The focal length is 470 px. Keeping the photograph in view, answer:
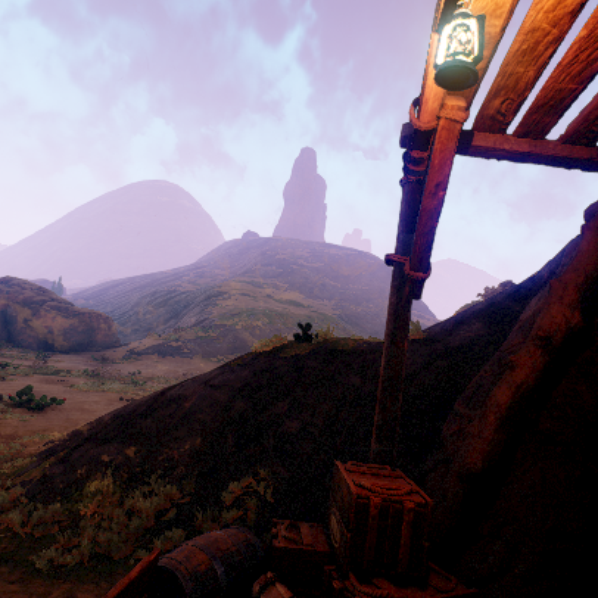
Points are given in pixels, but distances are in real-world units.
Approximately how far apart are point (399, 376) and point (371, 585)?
6.09 ft

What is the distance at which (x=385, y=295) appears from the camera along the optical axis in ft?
251

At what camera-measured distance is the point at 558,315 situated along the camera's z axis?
4.63 m

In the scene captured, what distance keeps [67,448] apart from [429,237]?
6629 millimetres

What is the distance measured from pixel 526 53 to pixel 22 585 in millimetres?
6314

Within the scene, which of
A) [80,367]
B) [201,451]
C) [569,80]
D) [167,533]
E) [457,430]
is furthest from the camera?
[80,367]

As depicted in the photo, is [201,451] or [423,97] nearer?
[423,97]

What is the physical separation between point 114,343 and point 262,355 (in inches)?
1292

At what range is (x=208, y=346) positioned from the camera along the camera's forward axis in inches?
1523

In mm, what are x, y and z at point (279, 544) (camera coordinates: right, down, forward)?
(-142, 2070, 4330)

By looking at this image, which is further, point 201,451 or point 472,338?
point 472,338

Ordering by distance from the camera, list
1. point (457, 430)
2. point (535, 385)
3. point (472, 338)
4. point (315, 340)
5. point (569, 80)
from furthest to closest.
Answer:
point (315, 340) → point (472, 338) → point (457, 430) → point (535, 385) → point (569, 80)

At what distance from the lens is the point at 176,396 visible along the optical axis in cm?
798

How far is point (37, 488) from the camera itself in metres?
7.14

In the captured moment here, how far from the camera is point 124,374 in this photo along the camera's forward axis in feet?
89.9

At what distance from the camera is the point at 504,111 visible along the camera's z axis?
4.01 m

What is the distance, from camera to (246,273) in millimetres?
74338

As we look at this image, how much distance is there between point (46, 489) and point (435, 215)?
6.37m

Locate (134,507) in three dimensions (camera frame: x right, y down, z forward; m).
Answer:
(-1.96, 2.48, 6.24)

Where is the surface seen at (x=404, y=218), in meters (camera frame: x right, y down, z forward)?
(1.16, -0.89, 5.00)

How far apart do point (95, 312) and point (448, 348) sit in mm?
34960

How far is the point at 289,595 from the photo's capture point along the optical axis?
371cm

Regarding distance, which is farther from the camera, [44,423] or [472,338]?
[44,423]
